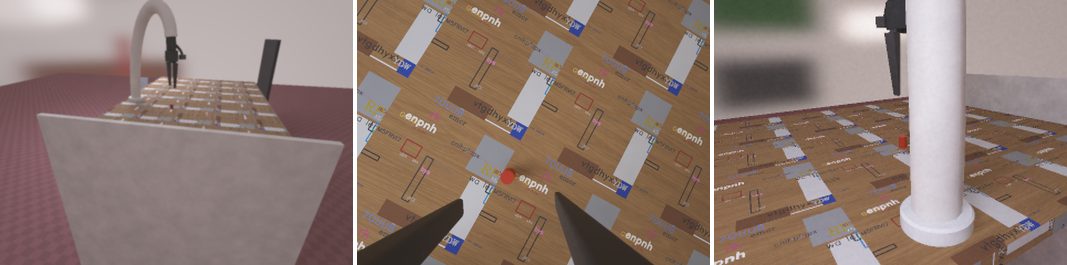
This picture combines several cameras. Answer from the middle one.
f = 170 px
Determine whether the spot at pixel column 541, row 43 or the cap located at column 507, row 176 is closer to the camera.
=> the cap located at column 507, row 176
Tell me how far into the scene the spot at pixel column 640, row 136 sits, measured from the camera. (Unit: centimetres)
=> approx. 26.6 cm
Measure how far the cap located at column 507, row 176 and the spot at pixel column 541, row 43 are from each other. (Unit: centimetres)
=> approx. 21.3 cm
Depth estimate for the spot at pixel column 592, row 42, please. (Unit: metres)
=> approx. 0.272 m
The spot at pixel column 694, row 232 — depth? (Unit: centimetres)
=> approx. 26.0 cm
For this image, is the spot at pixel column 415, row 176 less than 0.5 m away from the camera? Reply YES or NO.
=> YES
